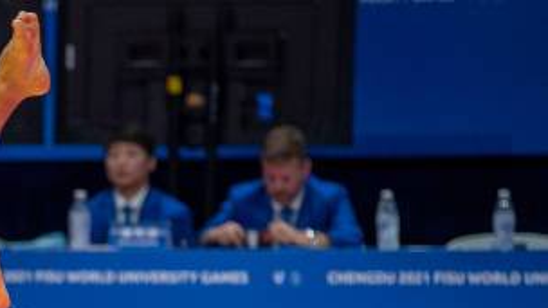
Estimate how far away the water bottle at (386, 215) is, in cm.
1625.5
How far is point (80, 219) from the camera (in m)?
16.398
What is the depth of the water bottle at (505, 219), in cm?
1568.2
